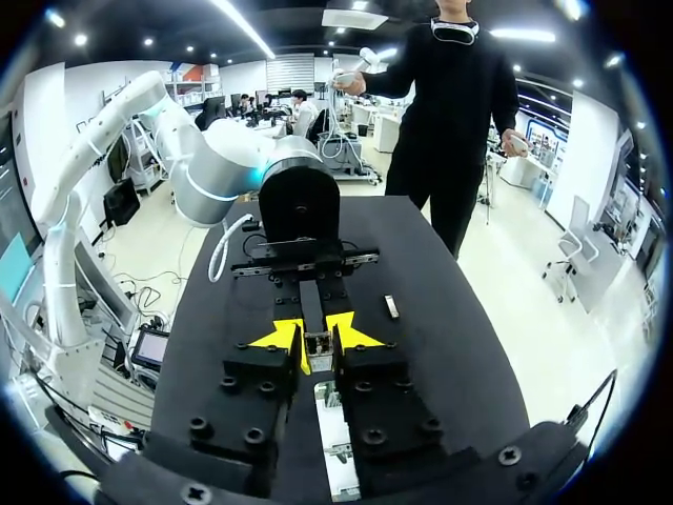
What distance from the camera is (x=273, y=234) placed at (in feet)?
0.64

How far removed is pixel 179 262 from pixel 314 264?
188.6 centimetres

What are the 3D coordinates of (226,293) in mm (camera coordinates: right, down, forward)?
(-213, 103, 445)

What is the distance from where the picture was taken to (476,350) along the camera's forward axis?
318 mm

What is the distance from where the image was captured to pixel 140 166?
248.5cm

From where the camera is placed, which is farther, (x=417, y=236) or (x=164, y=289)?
(x=164, y=289)

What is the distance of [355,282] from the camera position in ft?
1.54

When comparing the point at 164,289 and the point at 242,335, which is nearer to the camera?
the point at 242,335

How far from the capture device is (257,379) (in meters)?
0.07

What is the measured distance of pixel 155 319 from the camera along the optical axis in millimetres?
1083

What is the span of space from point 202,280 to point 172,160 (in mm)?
284

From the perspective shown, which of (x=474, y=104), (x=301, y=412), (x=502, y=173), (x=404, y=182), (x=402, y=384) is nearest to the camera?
(x=402, y=384)

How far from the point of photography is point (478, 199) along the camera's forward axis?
8.111 feet

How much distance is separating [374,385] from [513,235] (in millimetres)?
2881

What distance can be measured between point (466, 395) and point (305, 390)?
276mm

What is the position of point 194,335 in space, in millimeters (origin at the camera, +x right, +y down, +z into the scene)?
(-257, 177, 359)

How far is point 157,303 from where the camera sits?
1271 millimetres

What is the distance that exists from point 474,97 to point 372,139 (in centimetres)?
432.0

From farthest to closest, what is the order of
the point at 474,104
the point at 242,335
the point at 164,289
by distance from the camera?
the point at 164,289, the point at 474,104, the point at 242,335

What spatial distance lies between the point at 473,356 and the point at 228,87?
6745 millimetres

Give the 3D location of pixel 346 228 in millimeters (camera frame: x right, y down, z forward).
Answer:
(61, -46, 614)

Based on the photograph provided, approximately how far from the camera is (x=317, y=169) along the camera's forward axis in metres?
0.16
